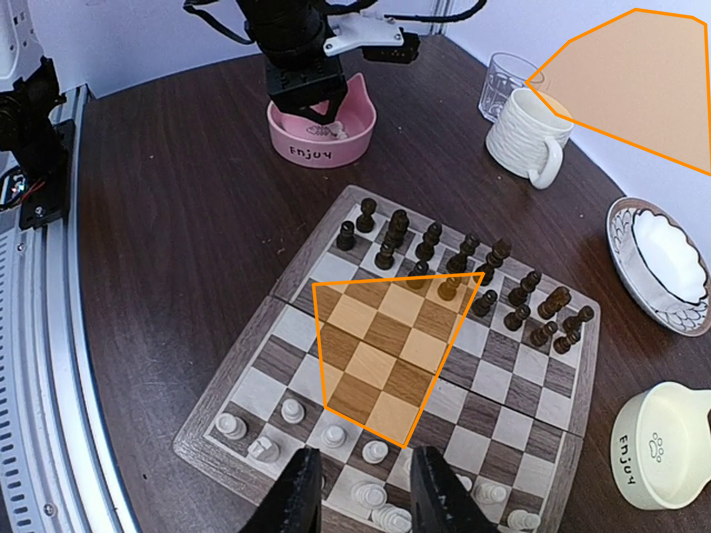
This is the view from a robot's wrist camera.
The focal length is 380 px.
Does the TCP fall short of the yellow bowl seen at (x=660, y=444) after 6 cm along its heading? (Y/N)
Y
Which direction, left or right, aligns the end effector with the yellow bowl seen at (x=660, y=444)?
right
